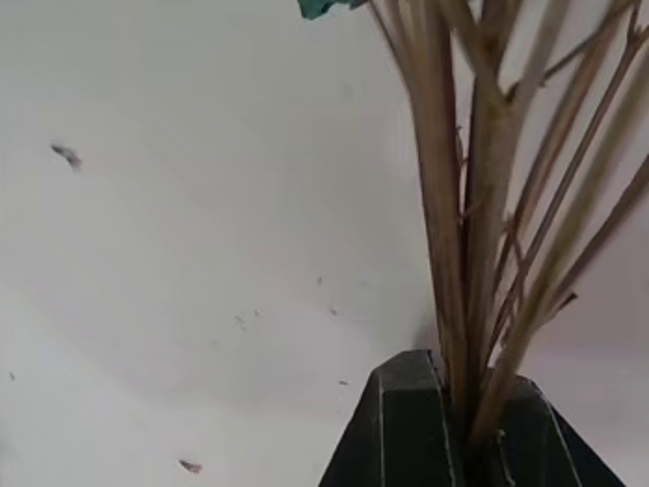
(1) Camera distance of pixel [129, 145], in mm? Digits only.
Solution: 117
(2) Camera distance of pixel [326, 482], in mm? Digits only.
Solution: 70
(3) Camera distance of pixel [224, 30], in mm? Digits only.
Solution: 108
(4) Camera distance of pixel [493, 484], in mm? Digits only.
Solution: 68
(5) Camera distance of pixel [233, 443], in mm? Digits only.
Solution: 125
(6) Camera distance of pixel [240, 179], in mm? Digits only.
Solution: 113
